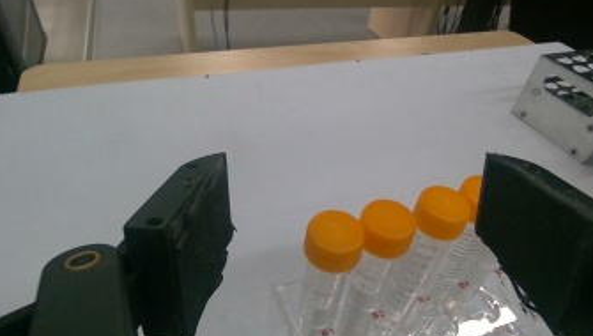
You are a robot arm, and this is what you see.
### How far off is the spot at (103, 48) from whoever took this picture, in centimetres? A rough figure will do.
The camera is separated from the spot at (103, 48) by 193 cm.

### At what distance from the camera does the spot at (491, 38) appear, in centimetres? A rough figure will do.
The spot at (491, 38) sits 67 cm from the camera.

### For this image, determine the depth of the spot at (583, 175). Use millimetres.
The spot at (583, 175) is at a depth of 363 mm.

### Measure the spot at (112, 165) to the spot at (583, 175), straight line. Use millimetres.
As the crow flies, the spot at (112, 165) to the spot at (583, 175) is 435 mm.

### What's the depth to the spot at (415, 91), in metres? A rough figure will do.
Relative to the camera, the spot at (415, 91) sits at a depth of 0.46 m.

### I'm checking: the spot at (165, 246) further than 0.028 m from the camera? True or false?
true

